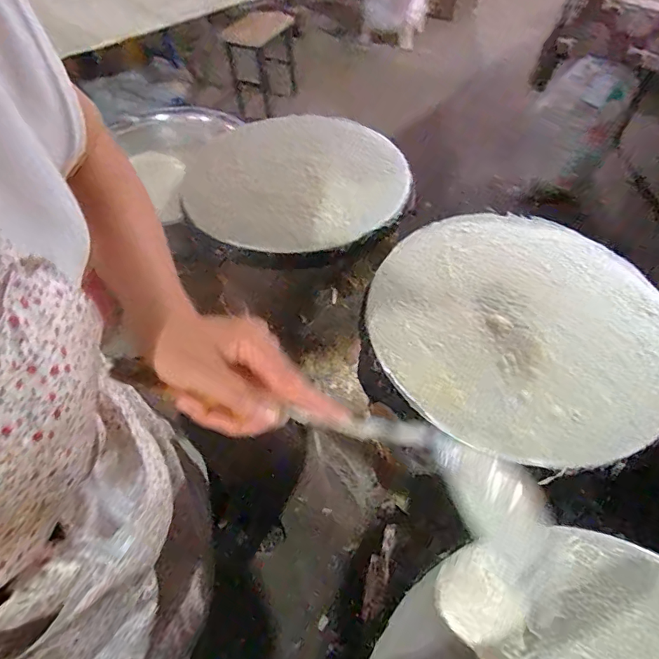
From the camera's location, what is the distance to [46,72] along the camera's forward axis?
0.261 metres

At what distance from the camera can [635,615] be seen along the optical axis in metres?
0.395

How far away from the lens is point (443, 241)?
2.177ft

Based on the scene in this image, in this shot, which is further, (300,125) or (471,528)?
(300,125)

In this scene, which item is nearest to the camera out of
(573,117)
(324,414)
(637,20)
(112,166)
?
(324,414)

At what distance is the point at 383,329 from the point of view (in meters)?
0.574

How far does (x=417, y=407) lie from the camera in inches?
20.53

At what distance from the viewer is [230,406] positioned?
0.313 meters

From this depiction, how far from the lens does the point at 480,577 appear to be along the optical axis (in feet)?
1.330

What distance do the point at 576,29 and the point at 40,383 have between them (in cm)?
181.0

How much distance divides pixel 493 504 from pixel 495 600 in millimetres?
89

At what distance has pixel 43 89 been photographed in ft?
0.849

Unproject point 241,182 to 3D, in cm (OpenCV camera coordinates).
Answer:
(-15.1, -25.5, 77.8)

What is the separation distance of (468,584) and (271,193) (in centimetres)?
60.7

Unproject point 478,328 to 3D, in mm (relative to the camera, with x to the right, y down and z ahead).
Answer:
(187, -2, 567)

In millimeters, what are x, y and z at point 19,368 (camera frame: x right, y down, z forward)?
(-152, 19, 227)

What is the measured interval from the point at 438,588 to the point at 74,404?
340 mm

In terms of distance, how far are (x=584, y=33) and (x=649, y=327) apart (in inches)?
51.29

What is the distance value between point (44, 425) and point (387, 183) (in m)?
0.657

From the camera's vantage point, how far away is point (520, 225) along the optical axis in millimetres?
682

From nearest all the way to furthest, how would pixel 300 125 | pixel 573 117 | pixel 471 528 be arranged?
1. pixel 471 528
2. pixel 300 125
3. pixel 573 117

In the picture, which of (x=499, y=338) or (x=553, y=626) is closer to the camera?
(x=553, y=626)

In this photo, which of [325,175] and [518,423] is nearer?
[518,423]
